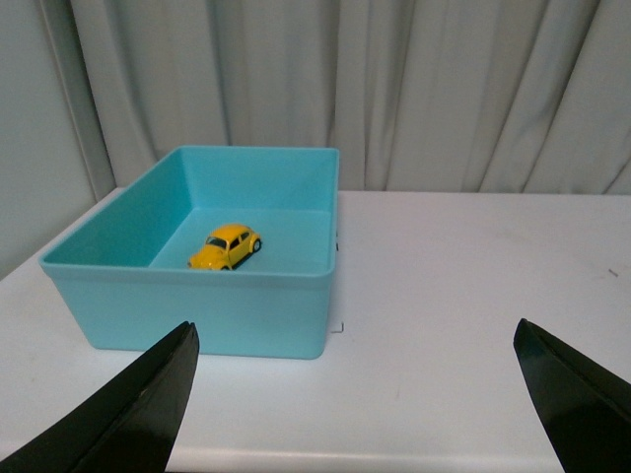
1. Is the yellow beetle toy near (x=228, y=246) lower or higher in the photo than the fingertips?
higher
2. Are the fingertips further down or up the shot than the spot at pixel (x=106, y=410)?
up
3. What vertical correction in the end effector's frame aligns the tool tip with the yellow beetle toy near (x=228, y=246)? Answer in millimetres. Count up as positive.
-168
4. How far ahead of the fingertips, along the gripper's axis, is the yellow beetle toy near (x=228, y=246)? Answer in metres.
0.324
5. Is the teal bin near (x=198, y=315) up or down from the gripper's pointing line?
down
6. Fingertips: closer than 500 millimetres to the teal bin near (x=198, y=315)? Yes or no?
yes
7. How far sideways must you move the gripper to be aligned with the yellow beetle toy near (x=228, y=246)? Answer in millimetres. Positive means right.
-111
